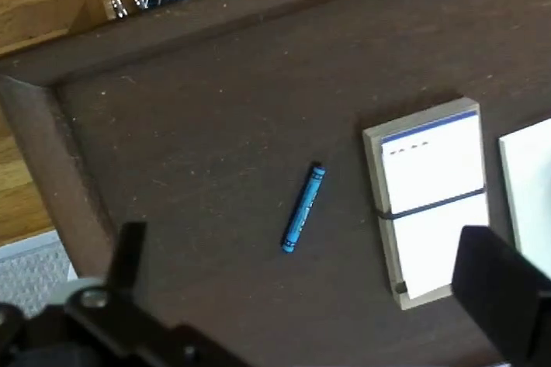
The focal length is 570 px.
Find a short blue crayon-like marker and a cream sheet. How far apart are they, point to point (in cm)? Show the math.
Short blue crayon-like marker: at (304, 207), depth ≈ 43.7 cm
Cream sheet: at (538, 192), depth ≈ 45.6 cm
Gap in the image plane ≈ 19.1 cm
Depth gap = 45.6 - 43.7 = 1.9 cm
Straight-line distance = sqrt(gap in the image plane^2 + depth gap^2) = sqrt(19.1^2 + 1.9^2) = 19.2 cm
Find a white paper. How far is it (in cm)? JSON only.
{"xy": [429, 165], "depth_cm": 41.5}
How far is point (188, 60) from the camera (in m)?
0.39
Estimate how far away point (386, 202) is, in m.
0.43
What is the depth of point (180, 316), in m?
0.47
